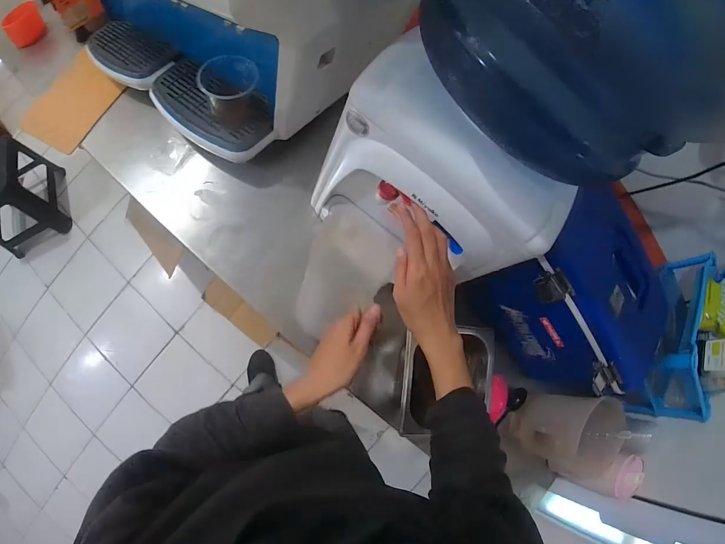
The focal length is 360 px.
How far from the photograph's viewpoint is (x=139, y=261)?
4.028 feet

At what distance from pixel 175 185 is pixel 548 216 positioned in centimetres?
58.4

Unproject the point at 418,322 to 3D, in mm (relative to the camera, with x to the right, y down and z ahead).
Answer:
(63, 55, 396)

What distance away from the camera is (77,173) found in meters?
1.200

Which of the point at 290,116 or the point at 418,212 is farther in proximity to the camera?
the point at 290,116

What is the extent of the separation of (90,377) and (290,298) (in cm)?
113.5

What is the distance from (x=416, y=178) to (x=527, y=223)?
12.6 cm

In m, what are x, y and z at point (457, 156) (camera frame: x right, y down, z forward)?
(0.095, -0.113, 0.330)

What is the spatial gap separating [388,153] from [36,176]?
5.625 feet

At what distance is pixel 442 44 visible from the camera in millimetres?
270

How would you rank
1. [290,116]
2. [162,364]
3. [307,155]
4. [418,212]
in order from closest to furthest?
[418,212] < [290,116] < [307,155] < [162,364]

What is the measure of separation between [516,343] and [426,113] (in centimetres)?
46.4

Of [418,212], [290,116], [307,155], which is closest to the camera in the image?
[418,212]

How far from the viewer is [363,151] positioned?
39.1 cm

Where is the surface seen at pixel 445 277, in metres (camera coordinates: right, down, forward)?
(0.094, 0.006, 0.401)

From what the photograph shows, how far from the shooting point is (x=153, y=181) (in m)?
0.558

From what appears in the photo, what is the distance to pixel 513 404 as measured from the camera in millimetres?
646

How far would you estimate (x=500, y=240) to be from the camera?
0.377 metres

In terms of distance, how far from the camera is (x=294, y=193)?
2.044 ft

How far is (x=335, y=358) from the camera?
1.253 feet

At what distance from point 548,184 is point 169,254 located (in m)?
1.006

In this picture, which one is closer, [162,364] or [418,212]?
[418,212]

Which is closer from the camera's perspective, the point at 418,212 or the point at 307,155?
the point at 418,212
